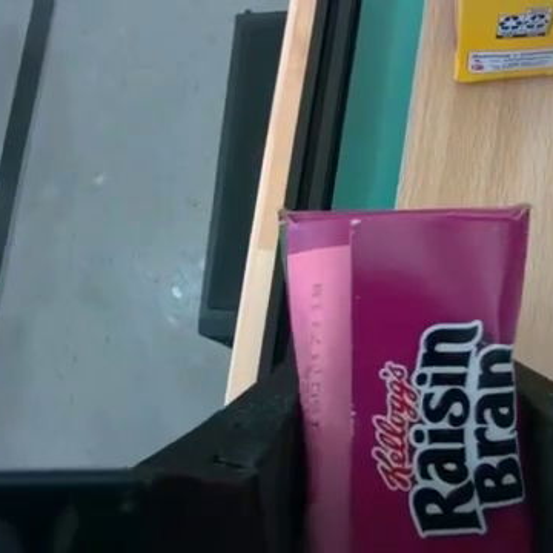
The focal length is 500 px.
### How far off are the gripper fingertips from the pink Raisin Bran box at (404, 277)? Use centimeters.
4.2 centimeters.

